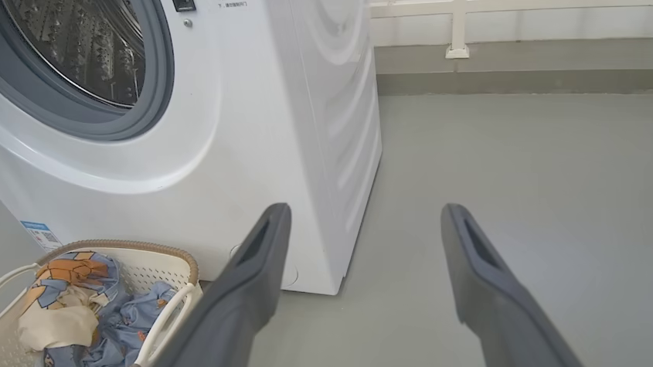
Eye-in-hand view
**The spot at pixel [619, 35] is further than the spot at pixel [564, 121] by how much? No need to be exact.**
6 inches.

**Could you work out the distance between the spot at pixel [317, 58] and the spot at pixel [433, 25]? No need to be exact.**
31 inches.

**In terms of distance to the camera, which is greater: the spot at pixel [79, 290] or the spot at pixel [252, 149]?**
The spot at pixel [79, 290].

**Need depth of the spot at pixel [530, 209] from the camera. No need to be exact.**
26 inches.

